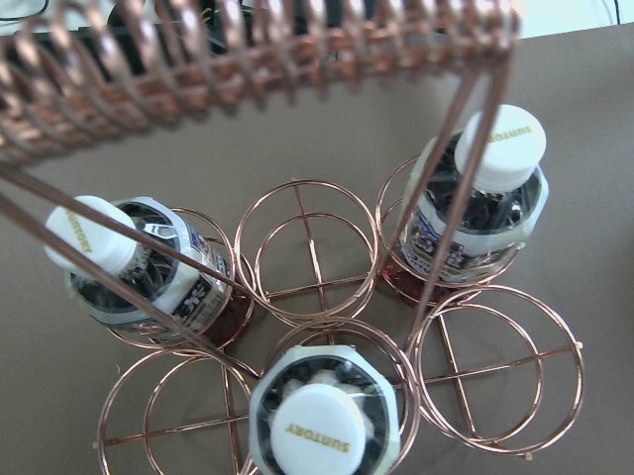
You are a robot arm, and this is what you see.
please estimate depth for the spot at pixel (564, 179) Approx. 40.6 centimetres.
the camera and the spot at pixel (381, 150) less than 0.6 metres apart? Yes.
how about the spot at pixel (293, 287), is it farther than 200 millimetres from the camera Yes.
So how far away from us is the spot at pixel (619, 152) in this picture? Approx. 41.2 centimetres.
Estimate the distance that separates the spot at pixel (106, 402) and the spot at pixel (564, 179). Approx. 42.7 centimetres.
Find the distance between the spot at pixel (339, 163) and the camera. Approx. 42.3 centimetres.
